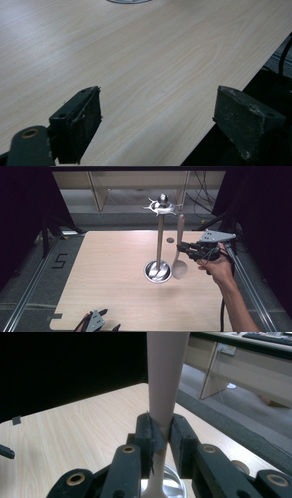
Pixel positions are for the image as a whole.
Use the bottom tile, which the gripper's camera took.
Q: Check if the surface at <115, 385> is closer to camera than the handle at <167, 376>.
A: no
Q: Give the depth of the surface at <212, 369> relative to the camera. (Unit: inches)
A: approximately 72.8 in
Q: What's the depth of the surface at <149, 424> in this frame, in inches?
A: approximately 3.4 in
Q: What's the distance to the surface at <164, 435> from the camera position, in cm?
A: approximately 10.0 cm
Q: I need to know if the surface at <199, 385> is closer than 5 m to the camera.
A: yes
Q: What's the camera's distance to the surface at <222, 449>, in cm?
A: approximately 45.1 cm
